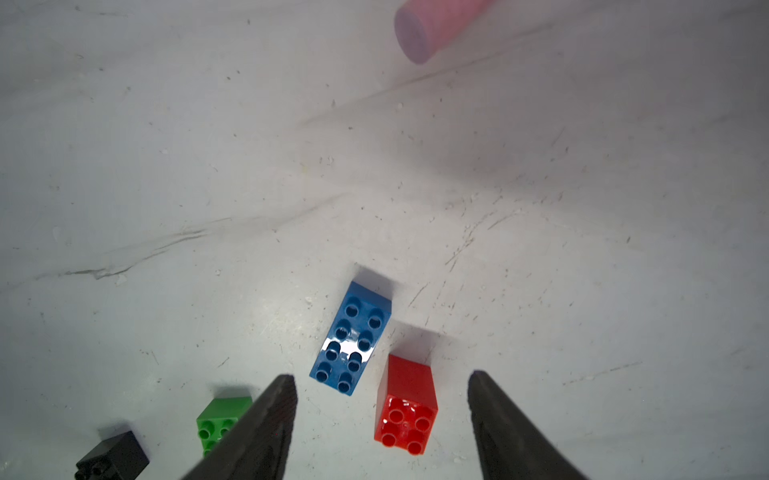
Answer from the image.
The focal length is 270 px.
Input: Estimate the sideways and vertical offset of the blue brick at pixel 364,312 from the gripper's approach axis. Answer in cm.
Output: Left 1.1 centimetres, then down 3.2 centimetres
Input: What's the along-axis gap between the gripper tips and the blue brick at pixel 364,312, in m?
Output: Roughly 0.073 metres
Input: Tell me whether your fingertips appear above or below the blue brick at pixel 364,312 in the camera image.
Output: Below
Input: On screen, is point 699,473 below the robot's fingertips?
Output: Yes
